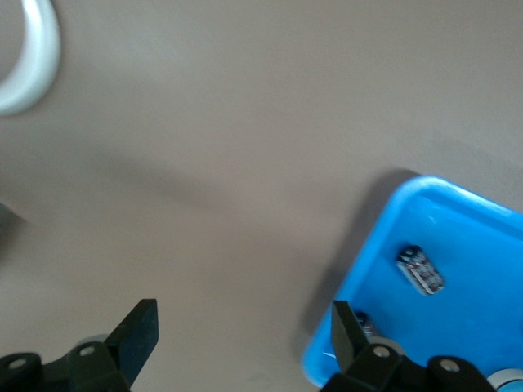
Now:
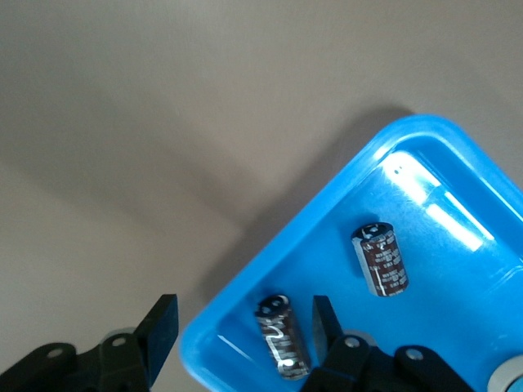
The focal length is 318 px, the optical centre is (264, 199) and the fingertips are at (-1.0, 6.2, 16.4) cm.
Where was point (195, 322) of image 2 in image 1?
[308, 348]
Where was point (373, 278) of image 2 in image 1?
[418, 285]
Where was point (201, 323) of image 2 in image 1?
[312, 348]
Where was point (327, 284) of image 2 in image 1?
[388, 296]
